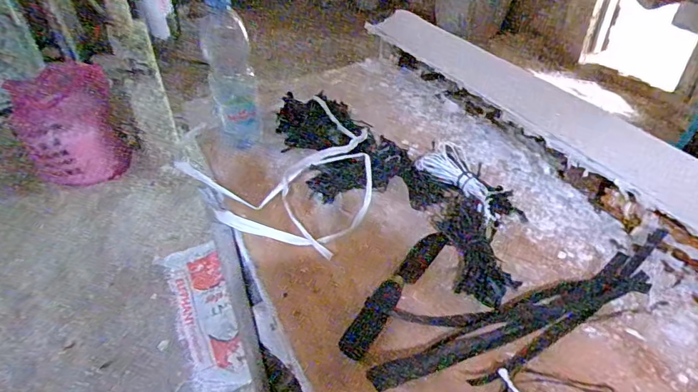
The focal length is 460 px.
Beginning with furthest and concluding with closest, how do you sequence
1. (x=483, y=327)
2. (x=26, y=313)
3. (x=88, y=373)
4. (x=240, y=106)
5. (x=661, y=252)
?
(x=26, y=313) → (x=88, y=373) → (x=240, y=106) → (x=661, y=252) → (x=483, y=327)

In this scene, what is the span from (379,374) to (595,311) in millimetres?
246

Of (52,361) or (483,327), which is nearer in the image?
(483,327)

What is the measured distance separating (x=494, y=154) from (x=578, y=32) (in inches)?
84.45

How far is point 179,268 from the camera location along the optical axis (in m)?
1.432

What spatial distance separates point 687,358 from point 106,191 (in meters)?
1.755

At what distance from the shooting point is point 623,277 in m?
0.504

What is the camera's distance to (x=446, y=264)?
54.1 centimetres

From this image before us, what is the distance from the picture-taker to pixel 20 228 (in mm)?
1562

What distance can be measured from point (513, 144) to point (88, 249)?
1.464 meters

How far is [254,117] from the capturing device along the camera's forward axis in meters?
0.718

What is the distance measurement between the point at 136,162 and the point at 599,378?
5.568 ft

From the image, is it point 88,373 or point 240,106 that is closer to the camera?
point 240,106

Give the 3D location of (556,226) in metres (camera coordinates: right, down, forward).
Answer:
(0.270, 0.040, 0.598)

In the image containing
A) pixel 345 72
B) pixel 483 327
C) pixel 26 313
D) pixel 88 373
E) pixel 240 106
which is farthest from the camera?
pixel 26 313

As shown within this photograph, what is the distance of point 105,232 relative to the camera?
1.678 m

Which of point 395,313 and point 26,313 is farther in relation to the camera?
point 26,313

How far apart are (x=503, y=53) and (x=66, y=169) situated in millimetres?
2276

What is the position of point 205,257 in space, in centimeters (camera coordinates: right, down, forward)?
(-45.4, 19.6, 145.4)

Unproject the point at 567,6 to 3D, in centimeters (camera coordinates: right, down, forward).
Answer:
(117.3, -101.6, 245.8)

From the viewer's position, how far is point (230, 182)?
0.726m

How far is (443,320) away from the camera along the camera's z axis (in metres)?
0.491

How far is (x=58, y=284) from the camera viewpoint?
5.031 ft
